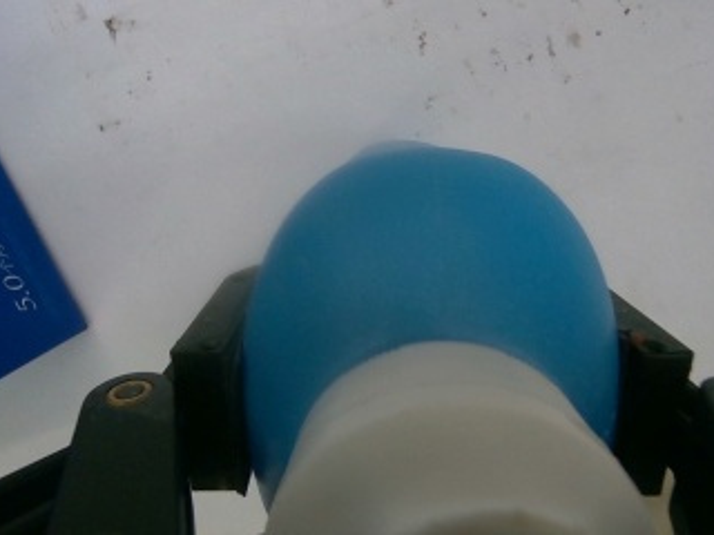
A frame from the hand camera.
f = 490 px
Prompt: Say whether the surface at (438, 128) is located less than 50 cm from the camera that shot this. (Y/N)
Response: Y

Prompt: Tell me the distance from the camera to the surface at (139, 250).
Response: 23 cm

Prompt: Compute the depth of the surface at (175, 206) in camera coordinates.
Response: 23 cm

